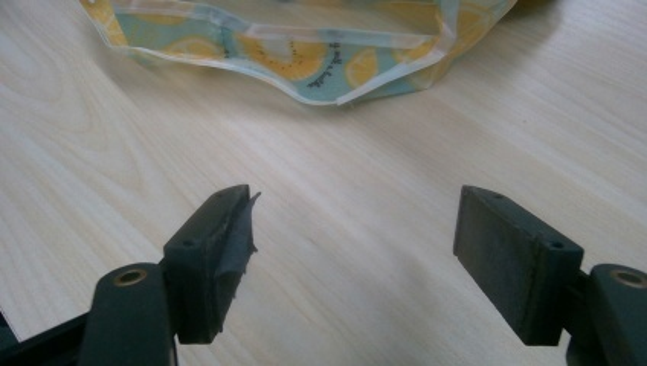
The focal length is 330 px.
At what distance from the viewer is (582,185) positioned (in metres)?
0.14

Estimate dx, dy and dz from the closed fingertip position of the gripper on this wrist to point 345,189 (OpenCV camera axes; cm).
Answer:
(0.1, -0.4, 3.0)

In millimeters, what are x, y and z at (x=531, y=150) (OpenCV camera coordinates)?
(95, -15, 151)

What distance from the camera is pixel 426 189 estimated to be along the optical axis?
0.14 meters

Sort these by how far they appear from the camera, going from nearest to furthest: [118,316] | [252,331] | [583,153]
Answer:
[118,316] → [252,331] → [583,153]

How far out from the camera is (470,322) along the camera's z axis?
117 millimetres

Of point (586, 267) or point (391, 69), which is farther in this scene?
point (391, 69)

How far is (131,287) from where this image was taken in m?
0.06

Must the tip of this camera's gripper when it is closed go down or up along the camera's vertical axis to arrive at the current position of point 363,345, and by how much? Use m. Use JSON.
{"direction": "down", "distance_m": 0.050}

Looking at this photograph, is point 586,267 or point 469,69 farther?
point 469,69

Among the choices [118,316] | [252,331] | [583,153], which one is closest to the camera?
[118,316]

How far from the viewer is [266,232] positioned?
0.441 ft

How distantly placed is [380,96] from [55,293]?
0.524 ft

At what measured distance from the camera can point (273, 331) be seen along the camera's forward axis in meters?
0.12

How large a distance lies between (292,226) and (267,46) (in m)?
0.09

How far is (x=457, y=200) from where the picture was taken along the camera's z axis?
0.458ft

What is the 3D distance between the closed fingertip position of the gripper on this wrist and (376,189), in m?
0.03

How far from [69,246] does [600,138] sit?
0.24 meters

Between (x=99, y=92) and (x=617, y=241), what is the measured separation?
0.25 m

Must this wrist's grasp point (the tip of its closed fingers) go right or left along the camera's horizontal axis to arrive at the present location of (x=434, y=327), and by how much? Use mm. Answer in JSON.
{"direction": "right", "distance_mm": 30}

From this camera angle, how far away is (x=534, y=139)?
0.503ft

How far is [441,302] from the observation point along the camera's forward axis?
4.75 inches

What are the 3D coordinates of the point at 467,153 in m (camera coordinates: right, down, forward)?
(0.066, -0.013, 0.150)

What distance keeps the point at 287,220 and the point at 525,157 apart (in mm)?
110

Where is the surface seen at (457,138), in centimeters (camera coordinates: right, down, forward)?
(6.2, -2.1, 15.4)

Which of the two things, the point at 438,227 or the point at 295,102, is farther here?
the point at 295,102

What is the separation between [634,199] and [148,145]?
215 millimetres
